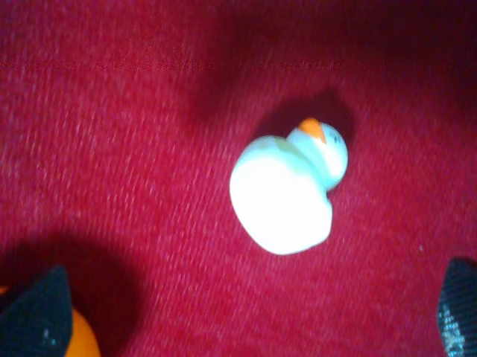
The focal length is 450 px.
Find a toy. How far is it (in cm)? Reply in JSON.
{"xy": [282, 178], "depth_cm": 16.6}
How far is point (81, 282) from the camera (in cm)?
21.9
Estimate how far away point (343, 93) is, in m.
0.19
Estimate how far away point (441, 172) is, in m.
0.20
